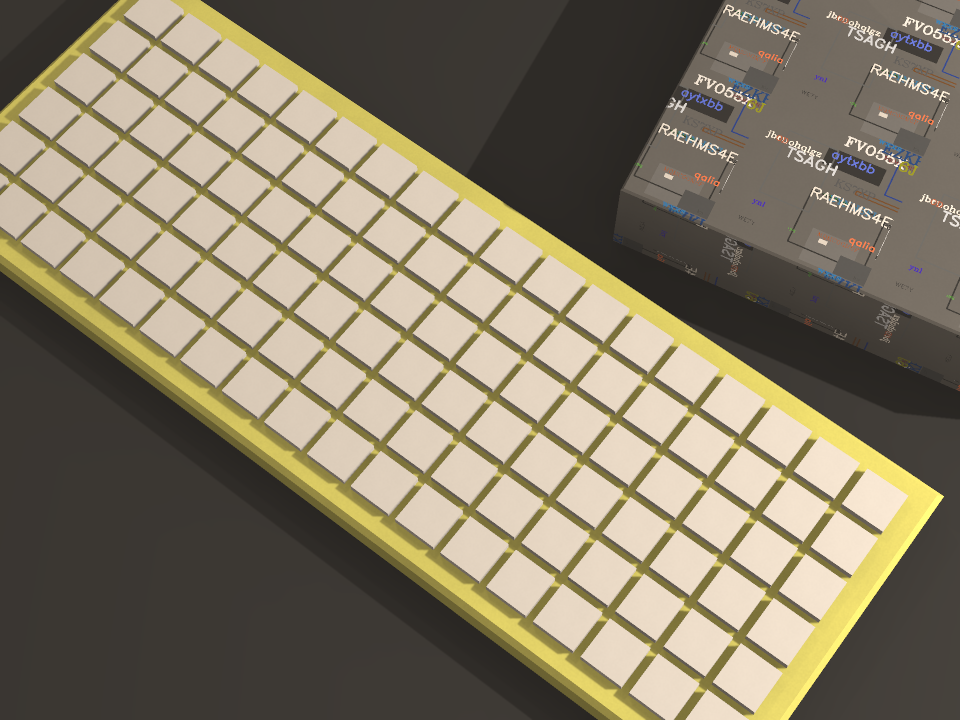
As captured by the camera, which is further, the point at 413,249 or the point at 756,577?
the point at 413,249

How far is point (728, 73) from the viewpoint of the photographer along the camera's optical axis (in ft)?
2.032

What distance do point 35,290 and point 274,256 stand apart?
0.085 meters

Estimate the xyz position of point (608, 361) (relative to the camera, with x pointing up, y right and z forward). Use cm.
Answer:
(-0.1, 4.4, 59.3)

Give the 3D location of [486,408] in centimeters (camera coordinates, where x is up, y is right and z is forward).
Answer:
(-1.7, 0.2, 58.8)

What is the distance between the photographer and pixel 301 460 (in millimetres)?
580

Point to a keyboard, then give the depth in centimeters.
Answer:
(444,374), 59.4 centimeters

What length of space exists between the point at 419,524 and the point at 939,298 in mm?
191

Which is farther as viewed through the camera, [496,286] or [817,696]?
[496,286]

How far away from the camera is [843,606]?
22.01 inches

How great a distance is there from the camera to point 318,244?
2.007ft

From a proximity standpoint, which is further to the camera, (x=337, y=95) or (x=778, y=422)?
(x=337, y=95)

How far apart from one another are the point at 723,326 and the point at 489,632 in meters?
0.144

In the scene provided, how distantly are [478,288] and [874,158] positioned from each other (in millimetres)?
147

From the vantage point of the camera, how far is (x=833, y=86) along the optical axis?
24.30 inches

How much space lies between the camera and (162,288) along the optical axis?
0.607m

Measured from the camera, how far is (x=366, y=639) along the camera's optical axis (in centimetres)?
56.8

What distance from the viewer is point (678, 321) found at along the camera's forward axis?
1.980ft
